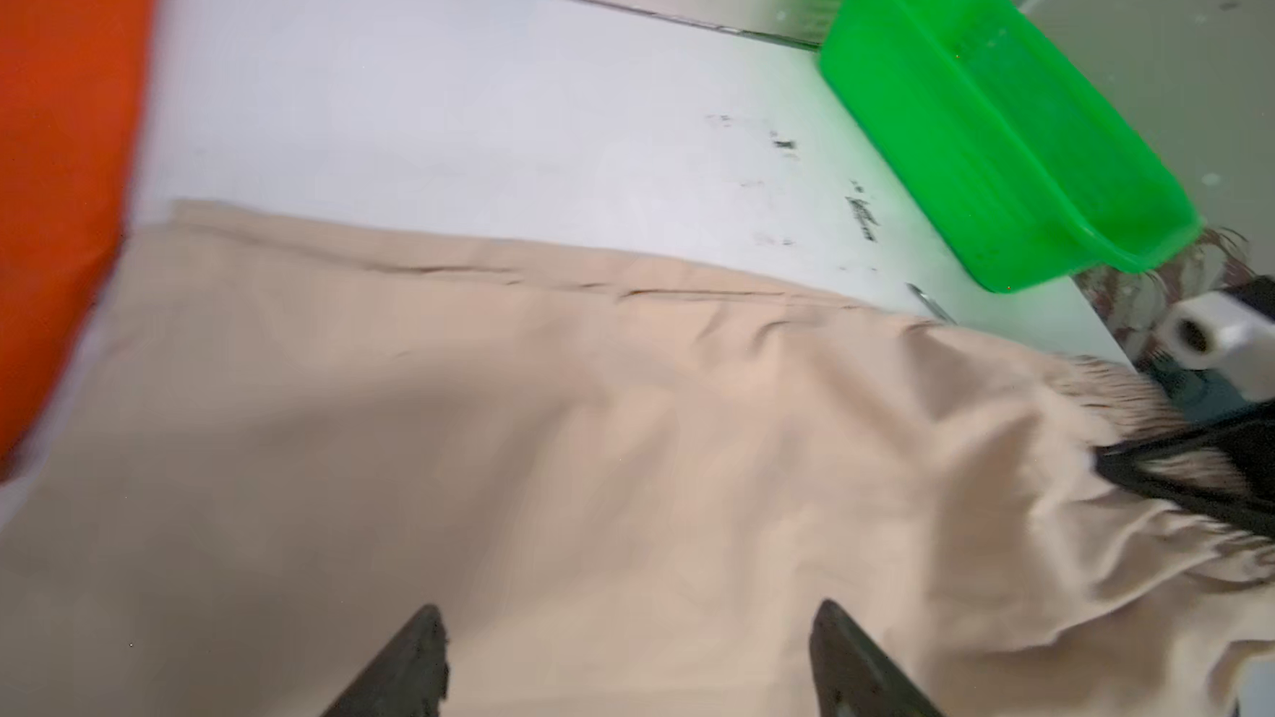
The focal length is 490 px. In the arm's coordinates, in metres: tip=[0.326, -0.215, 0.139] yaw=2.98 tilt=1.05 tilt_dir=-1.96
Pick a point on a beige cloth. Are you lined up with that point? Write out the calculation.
Beige cloth: at (621, 453)
Spot straight below the gripper: (506, 644)
Error right in the image: about 0.049 m
Error up in the image: about 0.080 m
Image right, in the arm's axes = (cos(yaw), sin(yaw)) = (cos(2.98), sin(2.98)) = (-0.987, 0.161)
Image up, in the arm's axes = (-sin(yaw), cos(yaw)) = (-0.161, -0.987)
Move = error right * image right + error up * image up = 0.049 * (-0.987, 0.161) + 0.080 * (-0.161, -0.987) = (-0.061, -0.071) m
Goal = tip + move = (0.326, -0.215) + (-0.061, -0.071) = (0.265, -0.286) m
Distance to move = sqrt((-0.061)^2 + (-0.071)^2) = 0.094 m
Lined up (within 0.02 m)? 0.094 >= 0.02, so no
